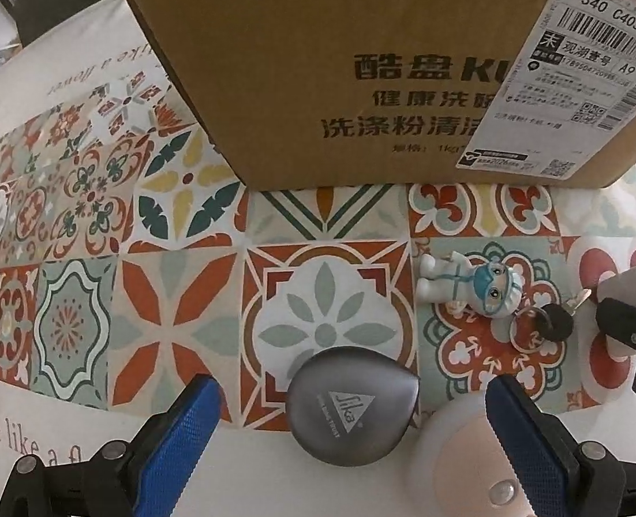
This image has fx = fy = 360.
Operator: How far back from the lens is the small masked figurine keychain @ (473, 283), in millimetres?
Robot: around 148mm
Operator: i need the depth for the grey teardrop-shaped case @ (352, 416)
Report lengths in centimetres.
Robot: around 13.3cm
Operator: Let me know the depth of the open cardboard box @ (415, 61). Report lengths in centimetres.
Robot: around 10.6cm
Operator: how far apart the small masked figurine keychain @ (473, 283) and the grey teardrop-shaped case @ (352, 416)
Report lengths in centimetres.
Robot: around 7.9cm
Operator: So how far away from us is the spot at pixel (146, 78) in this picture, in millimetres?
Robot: around 273mm
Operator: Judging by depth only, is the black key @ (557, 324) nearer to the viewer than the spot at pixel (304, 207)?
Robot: yes
